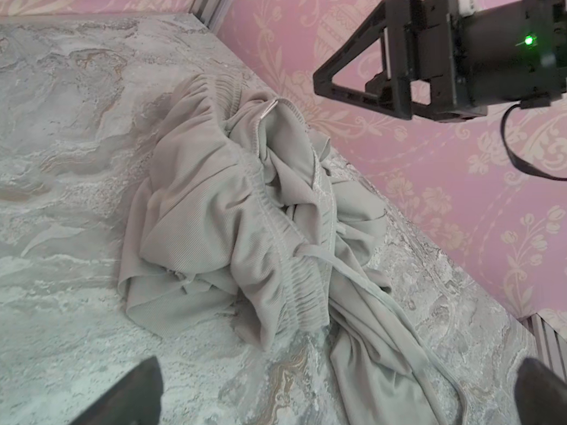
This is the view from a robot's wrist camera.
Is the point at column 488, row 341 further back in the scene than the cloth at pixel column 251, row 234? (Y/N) Y.
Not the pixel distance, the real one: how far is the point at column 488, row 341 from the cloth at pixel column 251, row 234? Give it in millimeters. Somewhere around 375 millimeters.
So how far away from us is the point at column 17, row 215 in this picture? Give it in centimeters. Roughly 28 centimeters.
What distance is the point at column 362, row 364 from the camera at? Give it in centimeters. Roughly 34 centimeters from the viewpoint.
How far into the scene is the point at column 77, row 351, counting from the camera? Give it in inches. I'd estimate 10 inches.
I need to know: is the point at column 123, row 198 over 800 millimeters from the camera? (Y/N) N.
